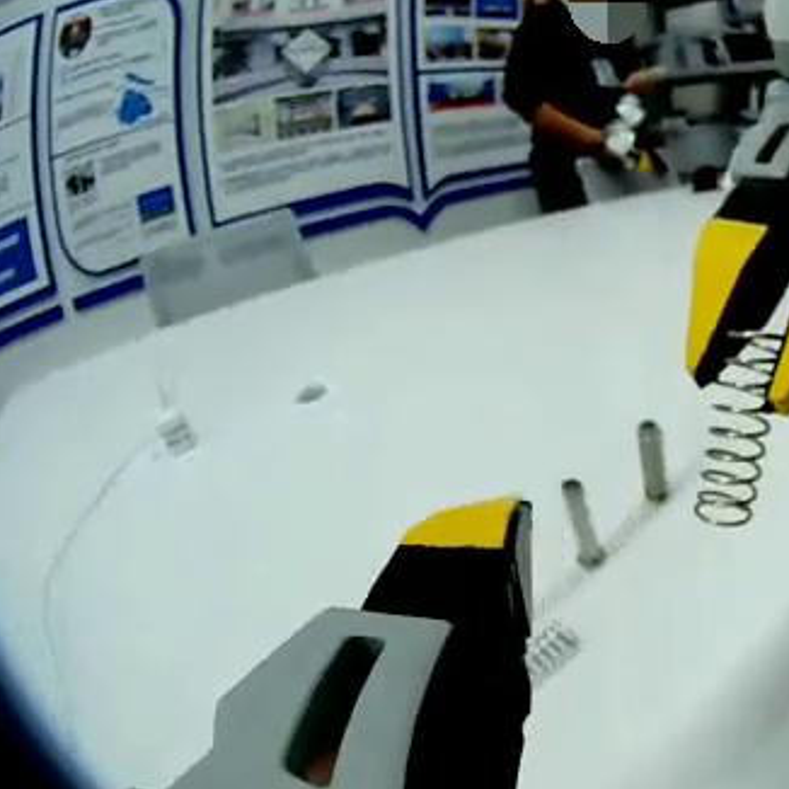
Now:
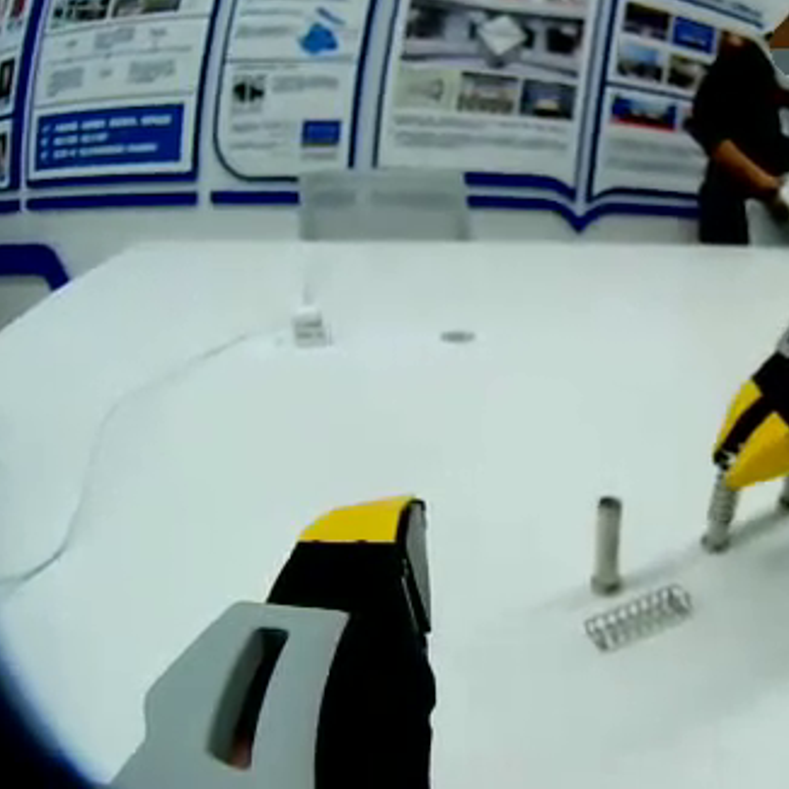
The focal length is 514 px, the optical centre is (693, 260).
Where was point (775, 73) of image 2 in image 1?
[579, 27]
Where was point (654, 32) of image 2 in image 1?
[457, 10]
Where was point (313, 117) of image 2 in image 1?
[145, 190]
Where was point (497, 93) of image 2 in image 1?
[313, 111]
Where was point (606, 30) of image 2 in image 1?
[409, 19]
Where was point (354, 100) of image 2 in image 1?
[179, 160]
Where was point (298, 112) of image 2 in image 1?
[130, 189]
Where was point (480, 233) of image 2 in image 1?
[324, 265]
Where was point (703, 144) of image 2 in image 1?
[521, 112]
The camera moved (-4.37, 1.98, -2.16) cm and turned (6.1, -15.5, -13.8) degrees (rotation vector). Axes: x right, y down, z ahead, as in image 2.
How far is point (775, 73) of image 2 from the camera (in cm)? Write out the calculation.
Same point in image 1: (579, 27)
Lens distortion: too large to triangulate
Estimated depth ≈ 165.5 cm
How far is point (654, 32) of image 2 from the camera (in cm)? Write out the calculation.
Same point in image 1: (457, 10)
Lens distortion: too large to triangulate
Estimated depth ≈ 239.6 cm
